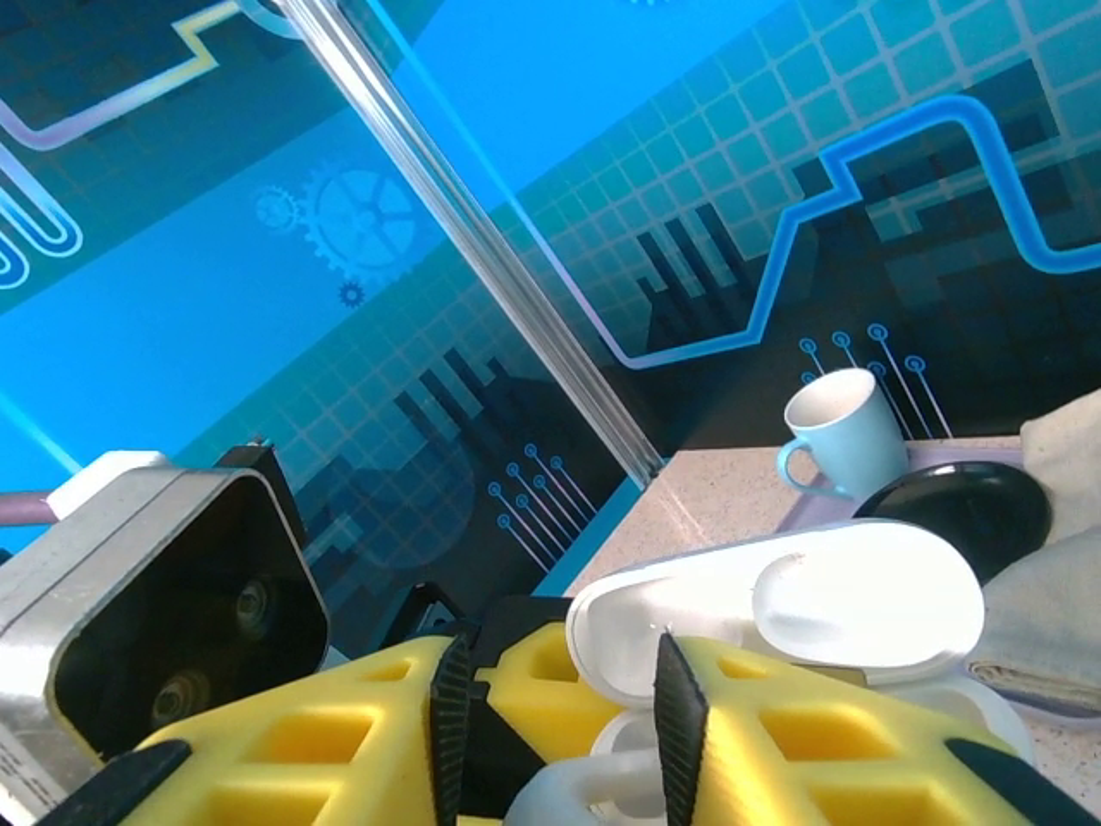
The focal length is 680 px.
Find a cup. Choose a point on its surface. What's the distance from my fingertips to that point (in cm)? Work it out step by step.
Where the fingertips would meet: pixel (562, 670), depth ≈ 9.3 cm
Cup: pixel (838, 417), depth ≈ 61.4 cm
Ahead = object depth - fingertip depth = 61.4 - 9.3 = 52.1 cm
Right of the fingertips ≈ 26.0 cm
Down from the fingertips ≈ -3.7 cm
Distance = sqrt(ahead^2 + right^2 + down^2) = sqrt(52.1^2 + 26.0^2 + (-3.7)^2) = 58.3 cm
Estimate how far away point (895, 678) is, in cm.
9.0
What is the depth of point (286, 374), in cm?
74.3
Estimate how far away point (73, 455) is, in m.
0.632
